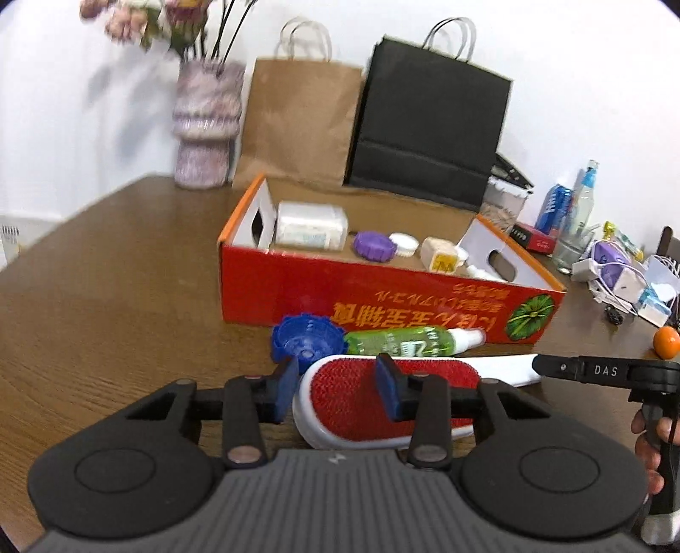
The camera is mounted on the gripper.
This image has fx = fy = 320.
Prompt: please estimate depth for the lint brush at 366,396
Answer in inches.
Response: Approx. 5.6in.

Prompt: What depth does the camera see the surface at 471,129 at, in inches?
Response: Approx. 19.0in.

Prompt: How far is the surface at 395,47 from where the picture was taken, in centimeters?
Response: Approx. 42.1cm.

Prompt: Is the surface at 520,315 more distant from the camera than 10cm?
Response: Yes.

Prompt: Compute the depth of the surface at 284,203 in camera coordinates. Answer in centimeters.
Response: Approx. 40.7cm.

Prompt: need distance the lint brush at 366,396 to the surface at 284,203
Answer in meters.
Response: Approx. 0.321m.

